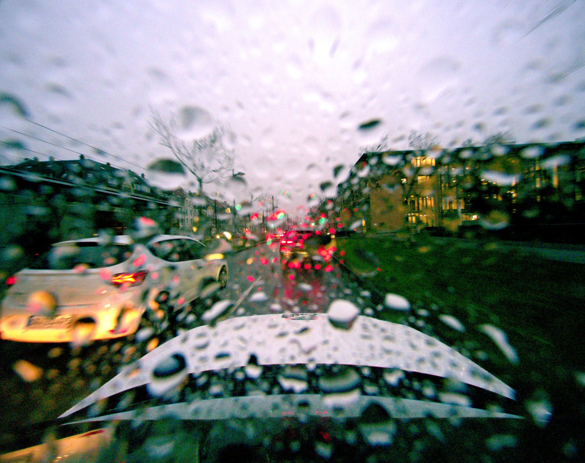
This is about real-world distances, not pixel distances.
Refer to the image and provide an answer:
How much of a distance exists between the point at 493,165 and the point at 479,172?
3.90ft

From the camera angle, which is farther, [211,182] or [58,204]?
[211,182]

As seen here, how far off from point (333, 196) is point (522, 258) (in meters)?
28.6

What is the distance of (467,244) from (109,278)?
14826mm

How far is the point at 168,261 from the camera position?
11.3ft

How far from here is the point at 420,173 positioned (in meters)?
13.3

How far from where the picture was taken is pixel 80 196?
524cm

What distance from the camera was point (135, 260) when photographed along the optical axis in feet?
9.23

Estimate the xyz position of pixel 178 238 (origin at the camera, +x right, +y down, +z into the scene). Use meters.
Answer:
(-2.13, 0.15, 3.96)

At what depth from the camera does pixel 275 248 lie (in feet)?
27.8

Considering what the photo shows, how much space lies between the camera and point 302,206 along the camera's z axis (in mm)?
8545

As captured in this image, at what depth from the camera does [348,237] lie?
26.1 meters

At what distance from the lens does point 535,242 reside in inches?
414

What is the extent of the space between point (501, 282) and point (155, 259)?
265 inches

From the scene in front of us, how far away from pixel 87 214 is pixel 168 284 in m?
3.99

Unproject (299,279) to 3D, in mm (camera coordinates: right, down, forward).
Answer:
(94, 1856, 8325)

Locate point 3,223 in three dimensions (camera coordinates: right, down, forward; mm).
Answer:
(-5301, -125, 3954)

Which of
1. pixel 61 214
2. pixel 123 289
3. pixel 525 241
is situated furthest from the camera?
pixel 525 241

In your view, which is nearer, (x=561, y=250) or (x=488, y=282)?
(x=488, y=282)

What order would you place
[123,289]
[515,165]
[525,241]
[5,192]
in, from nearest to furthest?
[123,289], [5,192], [525,241], [515,165]

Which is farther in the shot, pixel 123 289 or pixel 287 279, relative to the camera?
pixel 287 279

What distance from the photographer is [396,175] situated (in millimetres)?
14193

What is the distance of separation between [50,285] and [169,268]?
1393 mm
